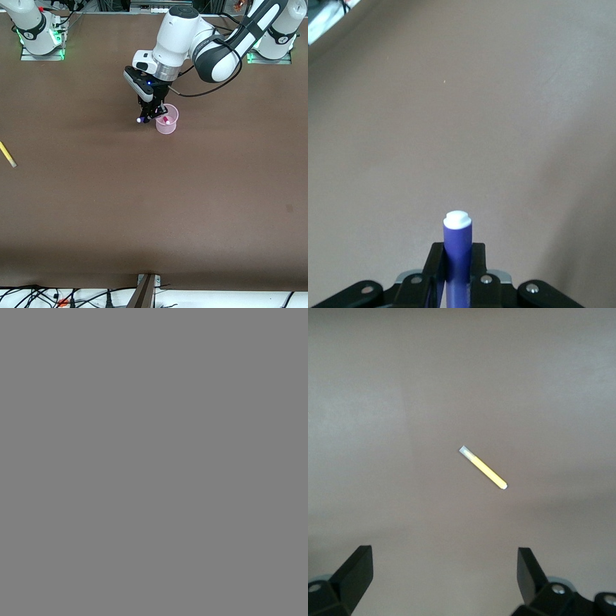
(1) Guess how far the purple pen at pixel (457,255) is from the lens. Use cm. No need to be exact.
Solution: 14 cm.
(2) Guess how far the spot at pixel (342,263) is from the lens. Use cm. No need to be exact.
Solution: 39 cm.
(3) Guess how far the spot at pixel (598,82) is from the lens. Use cm. No need to be exact.
Solution: 42 cm.
